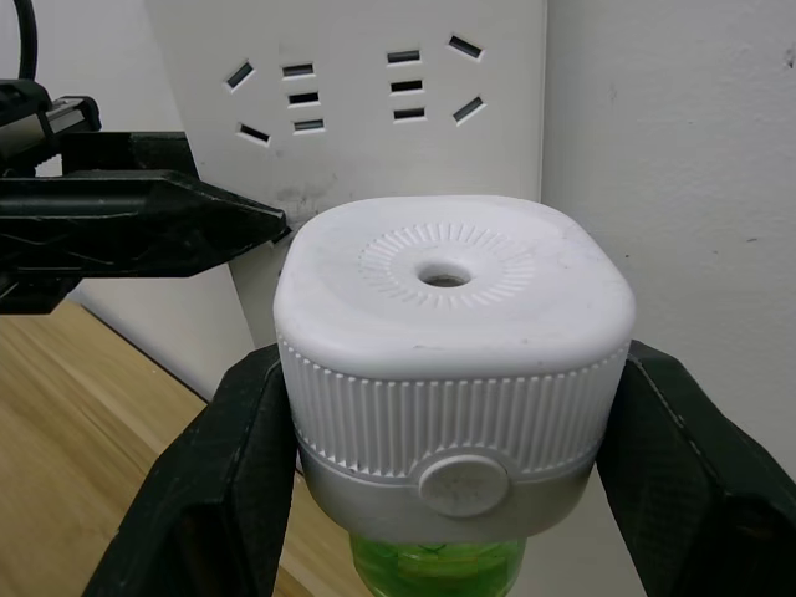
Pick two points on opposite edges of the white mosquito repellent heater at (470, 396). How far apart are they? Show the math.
True size ≈ 4.9 cm
Edge pixels: (289, 396), (615, 396)
Size in the image = 615 − 289 = 326 px
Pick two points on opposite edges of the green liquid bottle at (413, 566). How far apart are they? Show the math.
True size ≈ 3.5 cm
Edge pixels: (355, 565), (518, 570)
Size in the image = √((518 − 355)² + (570 − 565)²) = 163 px
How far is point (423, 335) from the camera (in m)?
0.06
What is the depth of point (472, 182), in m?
0.13
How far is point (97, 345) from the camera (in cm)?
50.6
